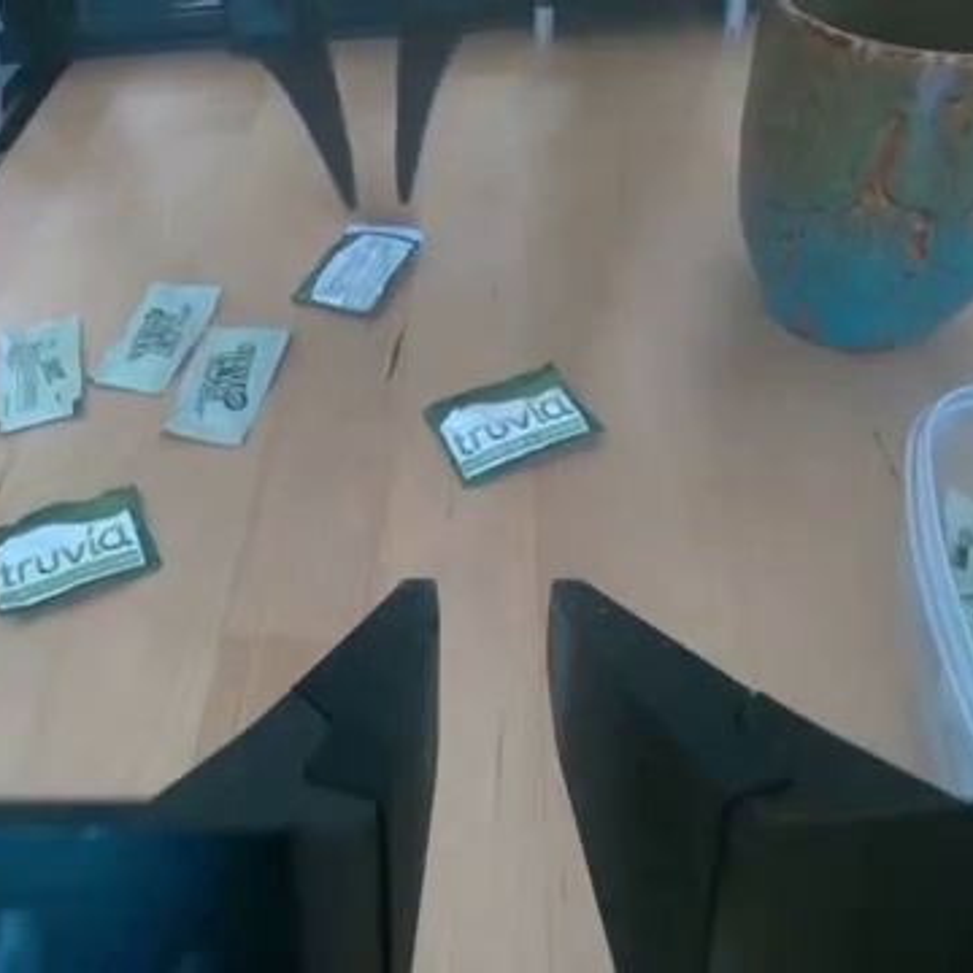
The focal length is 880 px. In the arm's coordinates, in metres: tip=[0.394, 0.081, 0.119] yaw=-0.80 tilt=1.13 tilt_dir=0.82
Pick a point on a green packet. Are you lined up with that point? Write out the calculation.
Green packet: pixel (79, 544)
Spot straight below the gripper: (528, 946)
Gap right in the picture ≈ -0.135 m
Gap up in the picture ≈ 0.123 m
Picture right, in the arm's axes = (cos(yaw), sin(yaw)) = (cos(-0.80), sin(-0.80)) = (0.697, -0.717)
Picture up, in the arm's axes = (-sin(yaw), cos(yaw)) = (0.717, 0.697)
Move = gap right × picture right + gap up × picture up = -0.135 × (0.697, -0.717) + 0.123 × (0.717, 0.697) = (-0.006, 0.183) m
Goal = tip + move = (0.394, 0.081) + (-0.006, 0.183) = (0.388, 0.264) m
Distance to move = √((-0.006)² + 0.183²) = 0.183 m
Lined up (within 0.02 m)? 0.183 ≥ 0.02, so no
